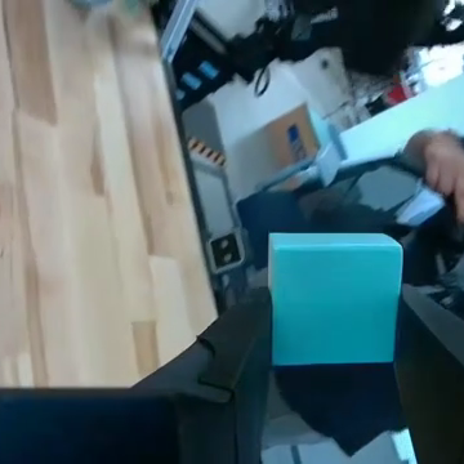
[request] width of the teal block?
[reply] 2.9 cm
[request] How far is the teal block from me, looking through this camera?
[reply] 9.5 cm
